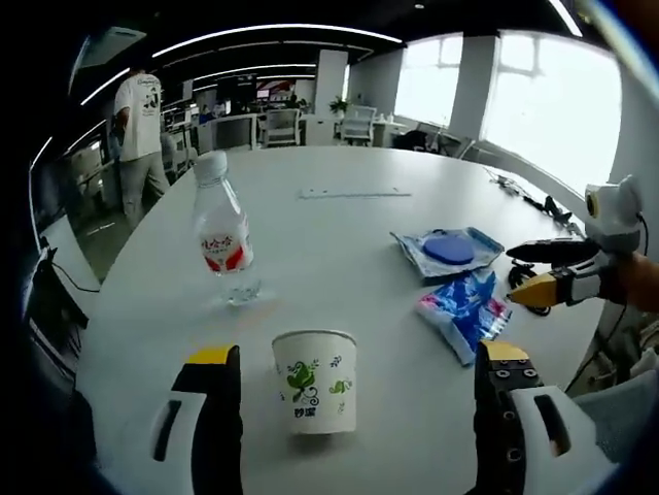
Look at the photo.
Prompt: The spot at (470, 124) closer than 510 cm to the lens?
A. No B. Yes
Response: B

Prompt: which one is more distant the spot at (471, 261) or the spot at (236, 291)
A. the spot at (236, 291) B. the spot at (471, 261)
Response: B

Prompt: The spot at (277, 351) and the spot at (316, 226): how much farther off is the second one?
A. 23.5 cm B. 34.2 cm
Response: A

Prompt: checking depth order, the spot at (234, 203) or the spot at (493, 261) nearer the camera?
A. the spot at (234, 203) B. the spot at (493, 261)
Response: A

